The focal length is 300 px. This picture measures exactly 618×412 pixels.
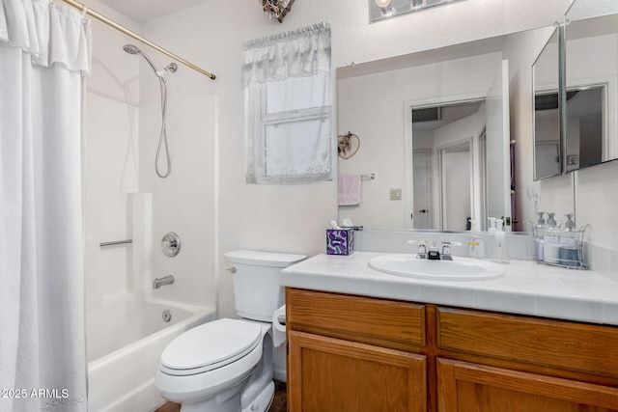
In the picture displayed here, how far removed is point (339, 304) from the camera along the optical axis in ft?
3.62

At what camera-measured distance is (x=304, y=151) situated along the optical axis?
1761 millimetres

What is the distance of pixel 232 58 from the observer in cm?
200

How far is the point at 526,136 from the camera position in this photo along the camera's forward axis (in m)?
1.34

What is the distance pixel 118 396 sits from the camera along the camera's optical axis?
1454 millimetres

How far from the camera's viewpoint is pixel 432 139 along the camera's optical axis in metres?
1.50

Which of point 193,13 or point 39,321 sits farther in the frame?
point 193,13

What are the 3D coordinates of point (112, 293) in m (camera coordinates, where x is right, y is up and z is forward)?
(-1.40, -0.62, 2.11)

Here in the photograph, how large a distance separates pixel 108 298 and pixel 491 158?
2512 millimetres

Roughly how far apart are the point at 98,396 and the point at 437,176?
1.92 meters

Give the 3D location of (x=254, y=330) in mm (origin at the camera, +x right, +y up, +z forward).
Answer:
(-277, -632, 1508)

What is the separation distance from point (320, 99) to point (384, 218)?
2.55 feet

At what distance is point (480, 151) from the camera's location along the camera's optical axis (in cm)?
144

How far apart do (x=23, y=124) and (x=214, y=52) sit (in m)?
1.28

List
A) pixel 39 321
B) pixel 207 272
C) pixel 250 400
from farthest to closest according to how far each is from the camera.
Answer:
1. pixel 207 272
2. pixel 250 400
3. pixel 39 321

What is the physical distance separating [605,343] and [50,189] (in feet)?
6.34

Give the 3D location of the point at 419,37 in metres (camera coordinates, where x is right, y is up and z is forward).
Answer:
(0.56, 0.86, 1.51)

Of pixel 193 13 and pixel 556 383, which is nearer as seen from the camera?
pixel 556 383

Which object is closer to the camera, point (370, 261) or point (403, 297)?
point (403, 297)

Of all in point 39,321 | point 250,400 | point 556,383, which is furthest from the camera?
point 250,400

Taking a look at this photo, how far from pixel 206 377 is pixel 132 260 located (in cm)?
138

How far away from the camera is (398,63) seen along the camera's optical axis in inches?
61.5

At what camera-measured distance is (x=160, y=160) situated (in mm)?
2229
